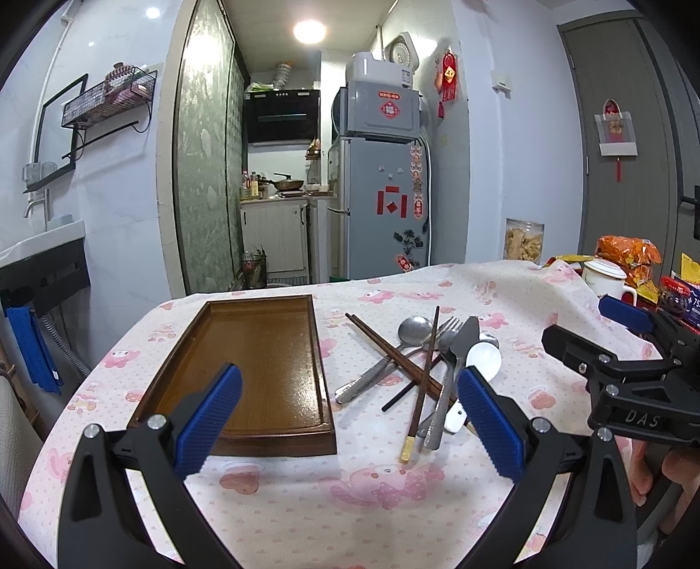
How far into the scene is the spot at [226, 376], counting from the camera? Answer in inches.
3.6 inches.

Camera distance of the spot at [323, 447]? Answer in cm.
17.7 centimeters.

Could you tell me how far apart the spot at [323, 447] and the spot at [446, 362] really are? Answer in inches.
7.0 inches.

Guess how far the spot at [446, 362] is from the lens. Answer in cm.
29.0 centimeters.

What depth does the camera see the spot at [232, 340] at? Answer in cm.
32.5 centimeters.

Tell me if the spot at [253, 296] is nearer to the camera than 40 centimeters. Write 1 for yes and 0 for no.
0

